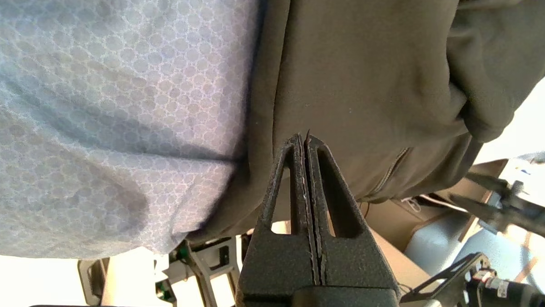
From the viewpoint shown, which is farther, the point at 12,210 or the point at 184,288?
the point at 184,288

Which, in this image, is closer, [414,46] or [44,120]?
[44,120]

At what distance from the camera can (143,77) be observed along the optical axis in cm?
14.9

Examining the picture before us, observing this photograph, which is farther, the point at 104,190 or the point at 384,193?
the point at 384,193

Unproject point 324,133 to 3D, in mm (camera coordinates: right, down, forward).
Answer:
(39, -14, 218)

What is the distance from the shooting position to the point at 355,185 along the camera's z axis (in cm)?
35.9

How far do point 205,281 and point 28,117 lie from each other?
702 mm

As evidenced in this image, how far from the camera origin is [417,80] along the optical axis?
0.782ft

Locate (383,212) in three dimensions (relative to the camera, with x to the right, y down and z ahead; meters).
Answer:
(0.605, 0.323, 1.602)

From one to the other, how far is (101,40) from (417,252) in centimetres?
158.7

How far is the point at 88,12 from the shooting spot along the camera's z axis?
12.6 cm

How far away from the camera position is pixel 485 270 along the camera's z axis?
57.2 cm

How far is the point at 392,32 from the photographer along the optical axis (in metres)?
0.20

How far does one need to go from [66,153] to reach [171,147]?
0.05 meters

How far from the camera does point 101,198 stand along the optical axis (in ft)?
0.55

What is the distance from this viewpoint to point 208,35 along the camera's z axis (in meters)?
0.16

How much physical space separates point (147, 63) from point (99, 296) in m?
0.69
